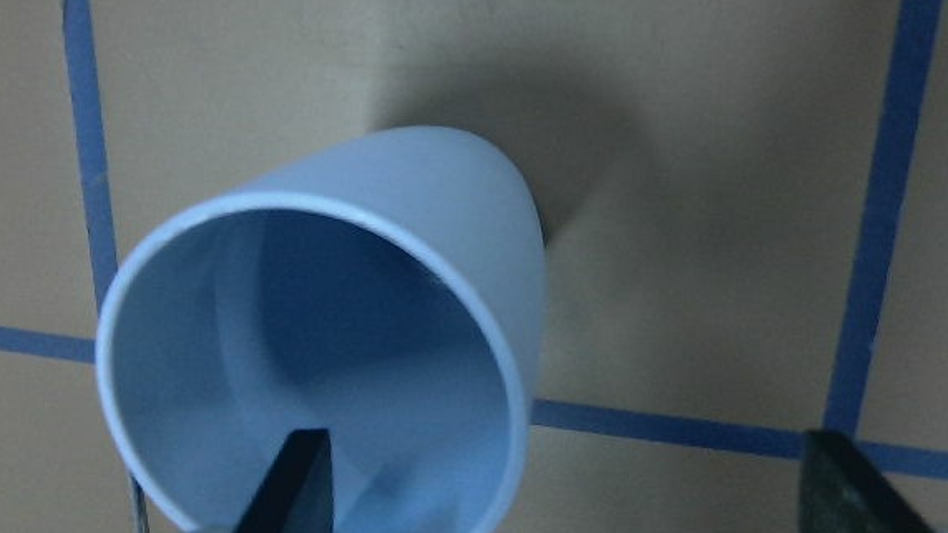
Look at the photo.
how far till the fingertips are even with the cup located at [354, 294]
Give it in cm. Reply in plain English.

Looking down the gripper's axis, the fingertips are behind the cup located at [354, 294] by 5.7 cm.

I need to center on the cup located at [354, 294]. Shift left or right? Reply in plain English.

With respect to the fingers, the cup located at [354, 294] is located on the left.

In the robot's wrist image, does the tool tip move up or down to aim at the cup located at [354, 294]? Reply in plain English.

From the wrist cam's viewpoint, getting the tool on the cup located at [354, 294] means going up.

